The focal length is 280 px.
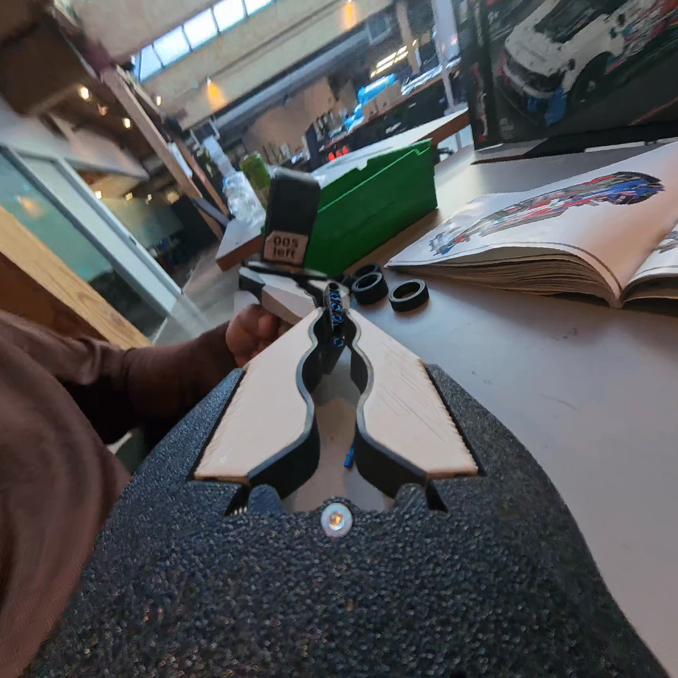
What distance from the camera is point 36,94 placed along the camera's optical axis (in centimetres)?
347.0

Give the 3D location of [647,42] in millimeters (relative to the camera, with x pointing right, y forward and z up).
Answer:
(370, 341, 355)

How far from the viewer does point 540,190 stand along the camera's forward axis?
0.329 meters

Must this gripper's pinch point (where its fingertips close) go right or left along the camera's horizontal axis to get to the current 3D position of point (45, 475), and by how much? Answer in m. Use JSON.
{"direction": "left", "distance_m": 0.227}

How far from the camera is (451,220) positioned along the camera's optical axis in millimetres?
409

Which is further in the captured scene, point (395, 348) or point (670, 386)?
point (670, 386)

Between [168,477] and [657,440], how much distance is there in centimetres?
20.5

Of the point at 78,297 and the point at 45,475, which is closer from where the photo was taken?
the point at 45,475

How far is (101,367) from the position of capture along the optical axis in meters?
0.338

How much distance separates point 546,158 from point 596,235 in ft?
1.156

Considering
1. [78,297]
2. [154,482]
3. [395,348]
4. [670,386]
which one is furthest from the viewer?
[78,297]

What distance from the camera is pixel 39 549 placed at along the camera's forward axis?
190 millimetres

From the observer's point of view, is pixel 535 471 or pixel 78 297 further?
pixel 78 297

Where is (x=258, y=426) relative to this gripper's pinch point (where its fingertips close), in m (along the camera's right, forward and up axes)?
(-0.021, -0.079, -0.037)

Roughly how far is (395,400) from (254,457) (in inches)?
1.59

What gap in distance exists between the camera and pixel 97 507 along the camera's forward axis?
224mm

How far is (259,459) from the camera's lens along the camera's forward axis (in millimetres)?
66

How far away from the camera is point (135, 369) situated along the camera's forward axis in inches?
13.84

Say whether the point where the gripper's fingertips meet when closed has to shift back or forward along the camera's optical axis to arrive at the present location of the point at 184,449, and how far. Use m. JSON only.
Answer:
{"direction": "back", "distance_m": 0.085}

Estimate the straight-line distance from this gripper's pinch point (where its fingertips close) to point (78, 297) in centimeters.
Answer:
89.9

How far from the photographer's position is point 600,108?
41.4 cm

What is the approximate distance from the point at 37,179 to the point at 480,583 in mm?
5058

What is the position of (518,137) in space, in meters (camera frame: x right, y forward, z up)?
(0.352, 0.557, 0.394)

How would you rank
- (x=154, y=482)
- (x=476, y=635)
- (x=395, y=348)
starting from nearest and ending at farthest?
(x=476, y=635)
(x=154, y=482)
(x=395, y=348)

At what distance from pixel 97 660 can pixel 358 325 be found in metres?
0.103

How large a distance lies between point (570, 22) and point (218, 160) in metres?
4.248

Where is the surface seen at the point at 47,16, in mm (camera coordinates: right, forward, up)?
(-3250, 3175, 3605)
